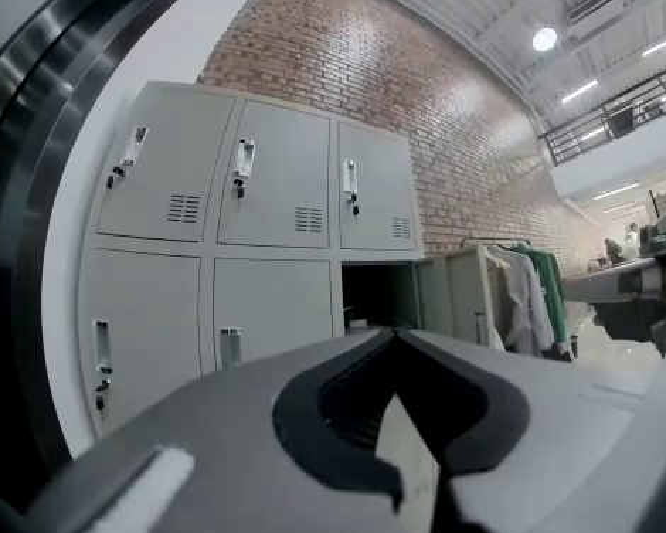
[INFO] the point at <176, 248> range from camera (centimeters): 39.7
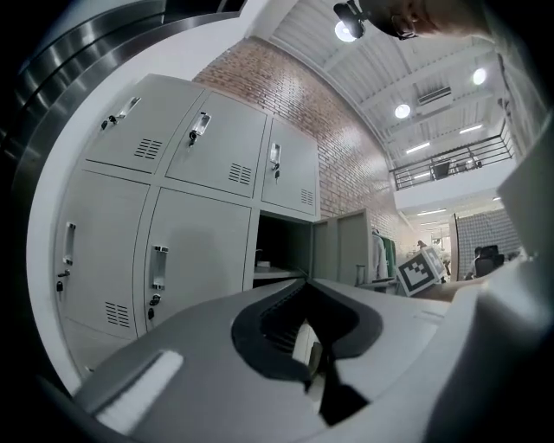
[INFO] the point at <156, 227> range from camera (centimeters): 23.2
